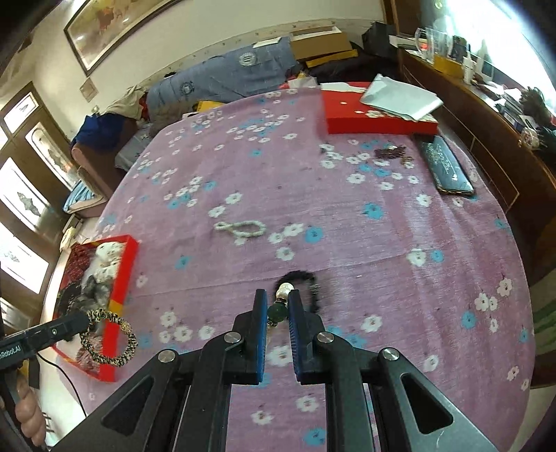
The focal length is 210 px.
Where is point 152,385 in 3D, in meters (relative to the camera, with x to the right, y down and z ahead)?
(-0.041, 0.049, 0.050)

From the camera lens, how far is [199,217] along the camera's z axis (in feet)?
1.09

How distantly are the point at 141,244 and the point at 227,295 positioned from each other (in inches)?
8.44

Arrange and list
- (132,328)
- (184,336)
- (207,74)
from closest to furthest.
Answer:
1. (184,336)
2. (132,328)
3. (207,74)

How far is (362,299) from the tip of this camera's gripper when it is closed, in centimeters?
12.2

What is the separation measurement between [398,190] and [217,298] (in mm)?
286

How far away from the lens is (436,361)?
0.477 ft

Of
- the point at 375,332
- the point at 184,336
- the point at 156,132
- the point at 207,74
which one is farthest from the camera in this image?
the point at 156,132

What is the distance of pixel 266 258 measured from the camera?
0.26 metres

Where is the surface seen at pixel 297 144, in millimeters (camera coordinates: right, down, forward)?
(43, -180, 372)

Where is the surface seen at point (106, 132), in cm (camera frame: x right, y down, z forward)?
(-142.1, -90.5, 121.4)

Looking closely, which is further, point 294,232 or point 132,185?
point 132,185

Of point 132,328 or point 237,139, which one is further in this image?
point 237,139

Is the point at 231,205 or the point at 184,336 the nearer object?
the point at 184,336

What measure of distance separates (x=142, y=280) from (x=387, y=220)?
0.37 m

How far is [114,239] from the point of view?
0.33 meters

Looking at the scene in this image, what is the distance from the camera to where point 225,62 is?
114.9 cm

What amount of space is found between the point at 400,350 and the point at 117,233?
0.54 meters

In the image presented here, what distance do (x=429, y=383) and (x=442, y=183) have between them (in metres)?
0.32

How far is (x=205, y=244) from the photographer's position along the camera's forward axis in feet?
0.98

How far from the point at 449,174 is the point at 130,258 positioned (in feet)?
1.83

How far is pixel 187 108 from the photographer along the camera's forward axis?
1.38 m

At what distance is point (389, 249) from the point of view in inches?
8.88

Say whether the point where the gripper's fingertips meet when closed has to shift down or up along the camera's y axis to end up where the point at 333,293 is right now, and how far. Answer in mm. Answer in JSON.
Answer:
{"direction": "down", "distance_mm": 21}

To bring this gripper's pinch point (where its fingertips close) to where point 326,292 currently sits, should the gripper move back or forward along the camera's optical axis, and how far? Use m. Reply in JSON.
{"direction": "forward", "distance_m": 0.091}

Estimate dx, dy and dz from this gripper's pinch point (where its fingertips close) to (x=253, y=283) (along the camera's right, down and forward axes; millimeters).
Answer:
(-26, 14, 119)

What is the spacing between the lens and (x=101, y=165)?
129.6 cm
